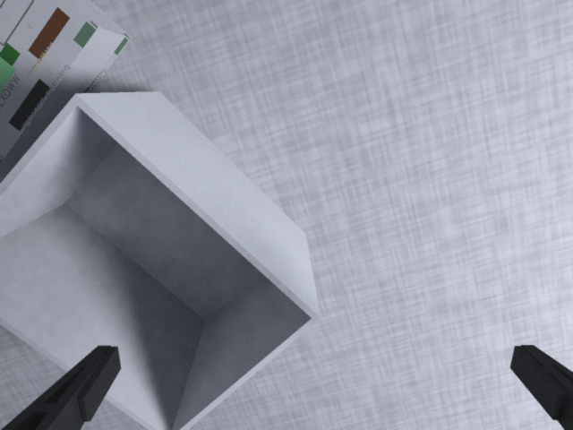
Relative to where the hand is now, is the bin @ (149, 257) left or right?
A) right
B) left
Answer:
B)
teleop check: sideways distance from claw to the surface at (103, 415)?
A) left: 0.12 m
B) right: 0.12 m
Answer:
A)
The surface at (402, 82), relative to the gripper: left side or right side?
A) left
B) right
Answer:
B)
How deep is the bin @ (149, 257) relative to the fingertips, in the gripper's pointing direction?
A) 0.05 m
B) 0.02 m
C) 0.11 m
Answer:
C)
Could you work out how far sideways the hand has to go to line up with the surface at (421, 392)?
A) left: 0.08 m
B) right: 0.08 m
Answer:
B)
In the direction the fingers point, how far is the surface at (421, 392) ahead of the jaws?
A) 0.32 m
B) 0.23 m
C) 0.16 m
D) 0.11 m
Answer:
D)
